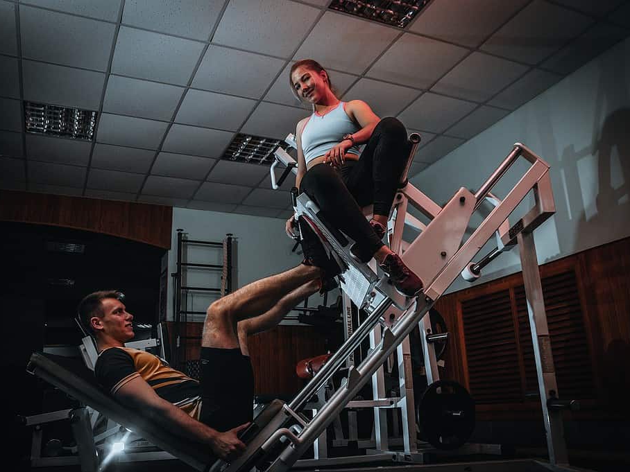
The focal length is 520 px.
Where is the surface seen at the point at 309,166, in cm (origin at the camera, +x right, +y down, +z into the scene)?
(-3, -38, 285)

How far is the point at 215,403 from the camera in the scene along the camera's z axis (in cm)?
213

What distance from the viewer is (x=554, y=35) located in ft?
13.8

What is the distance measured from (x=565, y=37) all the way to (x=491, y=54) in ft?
1.84

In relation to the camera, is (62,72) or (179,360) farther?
(179,360)

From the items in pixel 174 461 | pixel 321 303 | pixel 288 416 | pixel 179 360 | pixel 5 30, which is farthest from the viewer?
pixel 321 303

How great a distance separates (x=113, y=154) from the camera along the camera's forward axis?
5.53 meters

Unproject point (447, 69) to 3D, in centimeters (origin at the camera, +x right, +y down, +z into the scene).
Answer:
(115, -145, 457)

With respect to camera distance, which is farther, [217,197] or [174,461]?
[217,197]

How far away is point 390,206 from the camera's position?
2472 millimetres

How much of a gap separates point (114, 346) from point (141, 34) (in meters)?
2.52

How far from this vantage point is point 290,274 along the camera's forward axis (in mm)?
2508

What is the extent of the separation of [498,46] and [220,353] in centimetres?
350

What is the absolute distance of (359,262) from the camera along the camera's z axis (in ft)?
7.58

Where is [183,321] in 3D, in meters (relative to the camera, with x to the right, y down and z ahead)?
(-1.65, 1.07, 6.47)

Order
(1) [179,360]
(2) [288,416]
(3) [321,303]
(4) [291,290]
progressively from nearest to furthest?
(2) [288,416]
(4) [291,290]
(1) [179,360]
(3) [321,303]

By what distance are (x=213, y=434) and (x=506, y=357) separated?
367cm

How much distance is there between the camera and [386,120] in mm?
2481

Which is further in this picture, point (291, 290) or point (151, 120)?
point (151, 120)

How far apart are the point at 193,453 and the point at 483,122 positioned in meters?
4.50

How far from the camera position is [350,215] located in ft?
7.41

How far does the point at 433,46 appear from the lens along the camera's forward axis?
4.27m

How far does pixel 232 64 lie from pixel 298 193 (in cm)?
218
